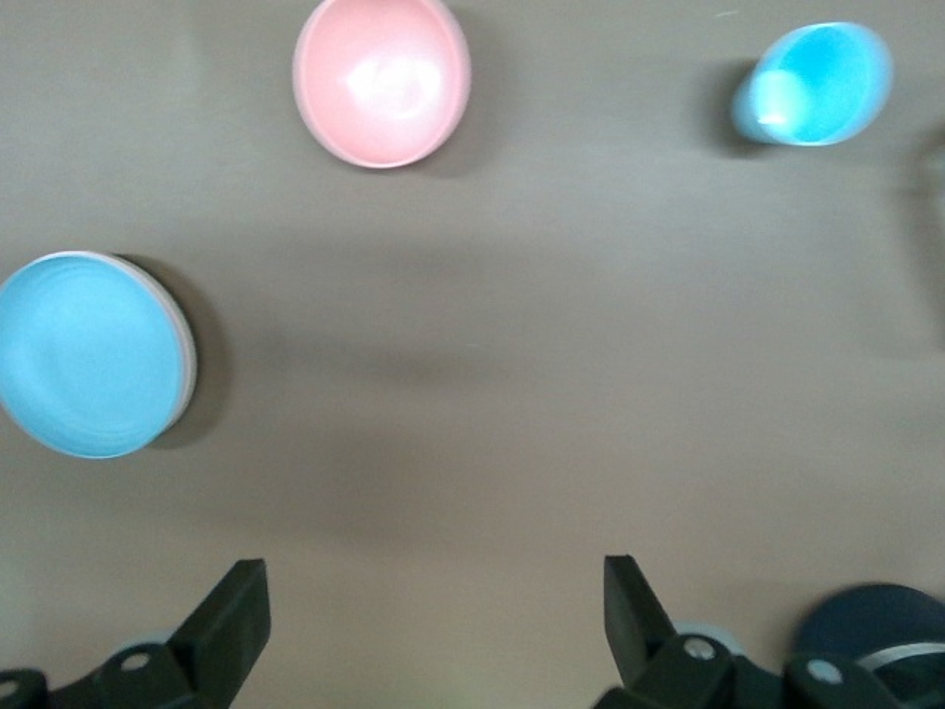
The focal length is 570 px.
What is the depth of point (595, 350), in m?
0.53
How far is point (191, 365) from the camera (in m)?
0.56
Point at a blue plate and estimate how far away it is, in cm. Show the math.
Position in the image: (96, 343)
Edges: (98, 254), (98, 457)
Apparent size = 457 - 254 = 203 px
Real size: about 20.5 cm
Depth = focal length * real size / apparent size = 570 * 20.5 / 203 = 57.6 cm
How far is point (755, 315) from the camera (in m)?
0.51
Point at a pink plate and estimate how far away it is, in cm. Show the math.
Position in the image: (381, 65)
Edges: (294, 84), (468, 84)
Apparent size = 468 - 294 = 174 px
Real size: about 14.2 cm
Depth = focal length * real size / apparent size = 570 * 14.2 / 174 = 46.5 cm
